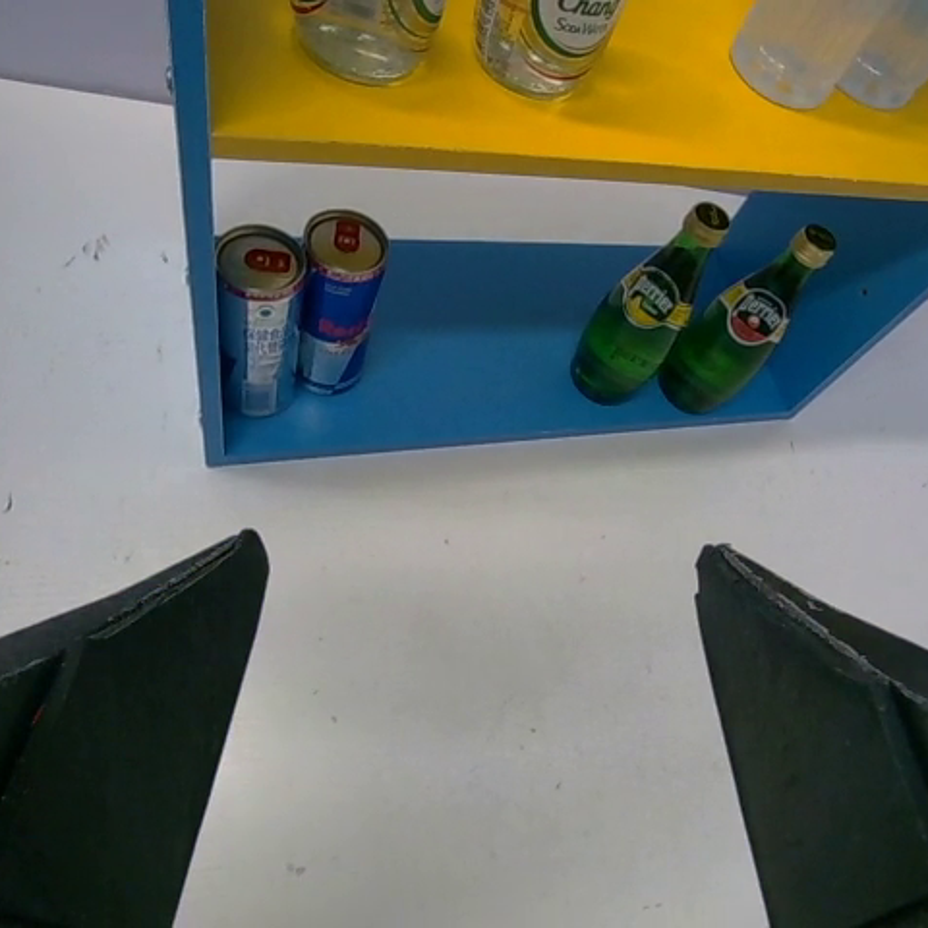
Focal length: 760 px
> What is the forward (approach-axis) distance from the jaw tips to the yellow board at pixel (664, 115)? (in mm) A rough figure will do.
about 309 millimetres
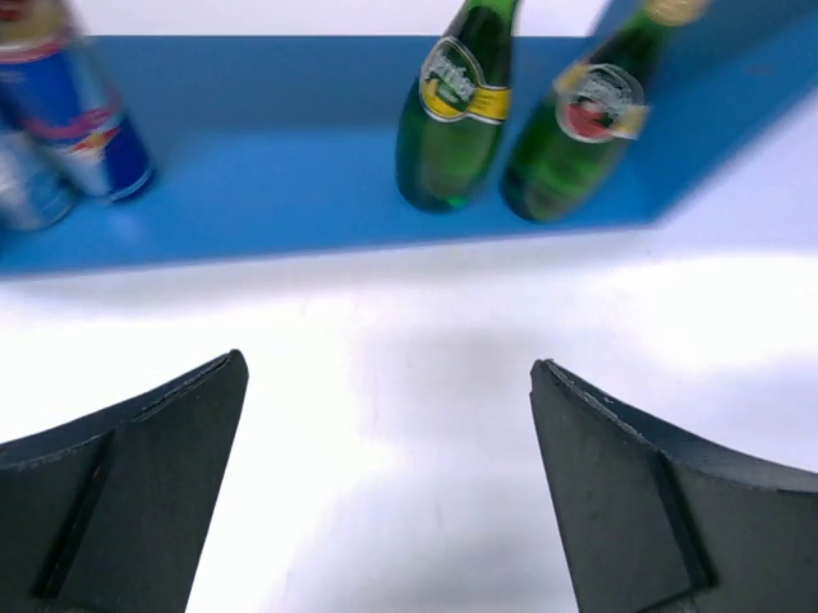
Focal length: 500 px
> What is the forward (approach-axis) distance from the jaw tips to the green bottle at pixel (455, 109)? (in mm) A rough figure will do.
about 194 millimetres
